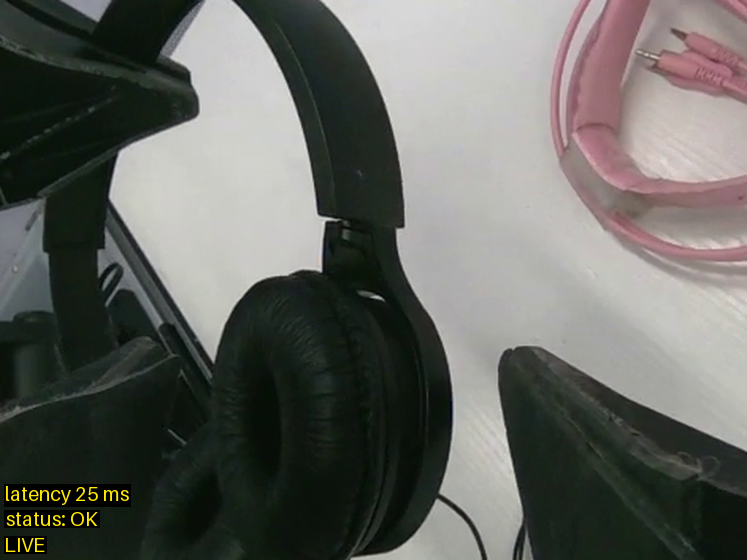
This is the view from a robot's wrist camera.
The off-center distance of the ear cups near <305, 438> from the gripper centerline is 0.007 metres to the left.
